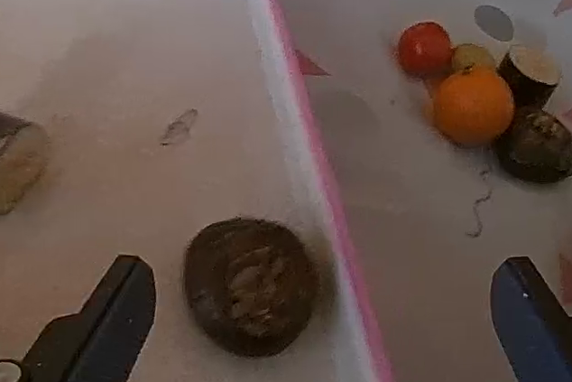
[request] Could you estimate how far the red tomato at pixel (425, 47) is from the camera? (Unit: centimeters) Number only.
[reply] 28.0
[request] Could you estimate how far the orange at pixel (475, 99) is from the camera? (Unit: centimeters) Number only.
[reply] 24.8
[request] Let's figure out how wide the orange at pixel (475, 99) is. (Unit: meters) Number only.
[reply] 0.040
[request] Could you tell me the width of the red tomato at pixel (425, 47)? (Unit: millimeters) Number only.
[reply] 29
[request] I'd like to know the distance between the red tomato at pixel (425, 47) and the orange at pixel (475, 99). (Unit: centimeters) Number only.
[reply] 4.6
